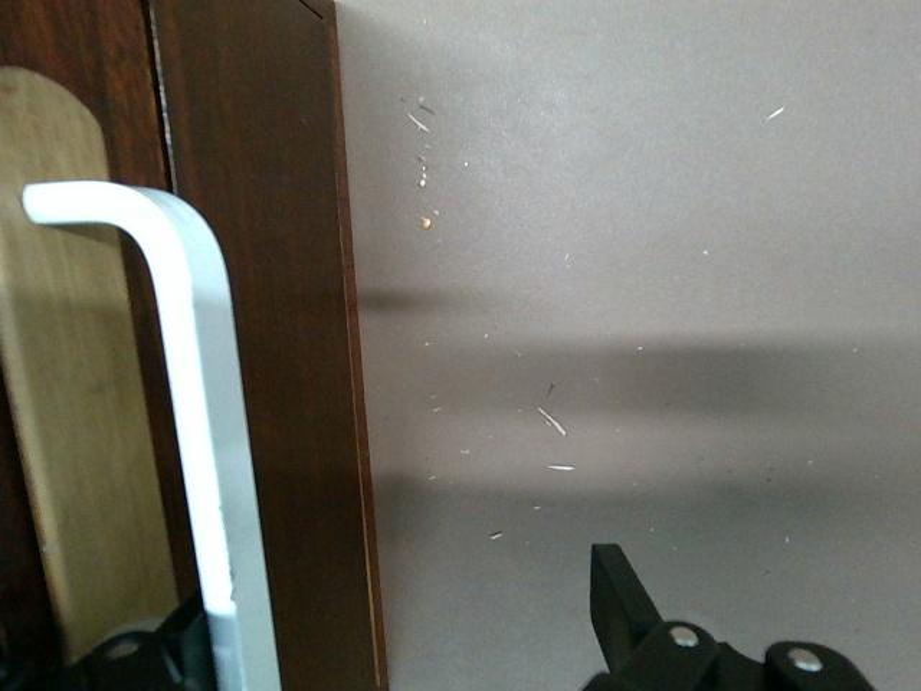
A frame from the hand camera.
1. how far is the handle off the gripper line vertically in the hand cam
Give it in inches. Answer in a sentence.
The TCP, moving up or down in the tool frame to center on the handle, needs to go 3 inches up.
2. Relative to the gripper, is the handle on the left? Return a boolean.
true
